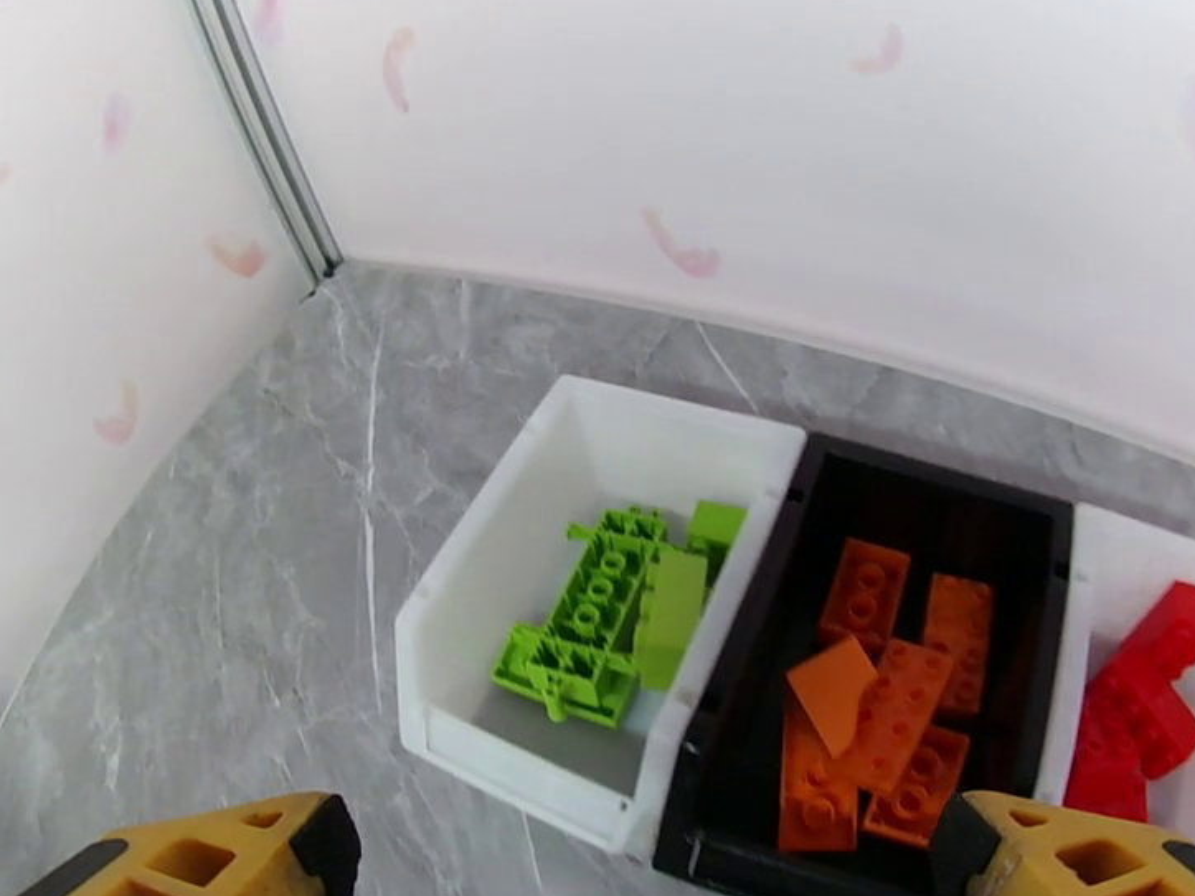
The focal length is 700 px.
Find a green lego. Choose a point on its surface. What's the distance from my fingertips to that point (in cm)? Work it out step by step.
Where the fingertips would meet: pixel (653, 843), depth ≈ 9.0 cm
Green lego: pixel (677, 576), depth ≈ 27.7 cm
Ahead = object depth - fingertip depth = 27.7 - 9.0 = 18.7 cm
Right of the fingertips ≈ 1.4 cm
Down from the fingertips ≈ -1.8 cm
Total distance = √(ahead² + right² + down²) = √(18.7² + 1.4² + (-1.8)²) = 18.8 cm
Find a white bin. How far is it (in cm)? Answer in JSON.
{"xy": [599, 448], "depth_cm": 34.5}
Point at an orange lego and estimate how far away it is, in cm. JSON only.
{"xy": [860, 608], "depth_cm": 29.2}
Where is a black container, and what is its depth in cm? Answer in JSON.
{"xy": [961, 523], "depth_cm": 26.9}
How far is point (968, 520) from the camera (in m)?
0.266
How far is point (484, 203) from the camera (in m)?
0.502
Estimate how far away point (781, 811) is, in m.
0.251
